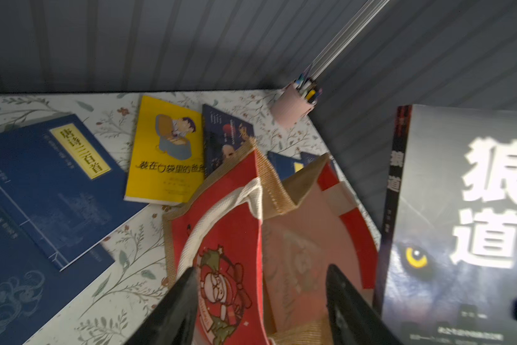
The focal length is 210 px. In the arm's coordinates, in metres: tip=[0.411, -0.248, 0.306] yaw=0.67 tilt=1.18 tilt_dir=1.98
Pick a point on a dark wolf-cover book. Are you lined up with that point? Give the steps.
Dark wolf-cover book: at (468, 222)
Going straight down, the gripper lands at: (148, 307)
Error right in the image: about 0.137 m
Error up in the image: about 0.034 m
Image right, in the arm's axes = (cos(yaw), sin(yaw)) = (cos(0.67), sin(0.67)) = (0.784, 0.621)
Image up, in the arm's axes = (-sin(yaw), cos(yaw)) = (-0.621, 0.784)
Move = error right * image right + error up * image up = 0.137 * (0.784, 0.621) + 0.034 * (-0.621, 0.784) = (0.086, 0.112) m
Goal = tip + move = (0.411, -0.248) + (0.086, 0.112) = (0.497, -0.136) m
Length of the move = sqrt(0.086^2 + 0.112^2) = 0.141 m
Lined up (within 0.02 m)? 0.141 >= 0.02, so no
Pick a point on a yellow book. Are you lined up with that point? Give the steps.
Yellow book: at (167, 154)
Going straight down, the gripper lands at: (148, 307)
Error right in the image: about -0.034 m, ignoring height (the point only appears right of the landing spot because of the viewpoint)
Error up in the image: about 0.226 m
Image right, in the arm's axes = (cos(yaw), sin(yaw)) = (cos(0.67), sin(0.67)) = (0.784, 0.621)
Image up, in the arm's axes = (-sin(yaw), cos(yaw)) = (-0.621, 0.784)
Move = error right * image right + error up * image up = -0.034 * (0.784, 0.621) + 0.226 * (-0.621, 0.784) = (-0.167, 0.156) m
Goal = tip + move = (0.411, -0.248) + (-0.167, 0.156) = (0.244, -0.092) m
Length of the move = sqrt((-0.167)^2 + 0.156^2) = 0.229 m
Lined up (within 0.02 m)? 0.229 >= 0.02, so no
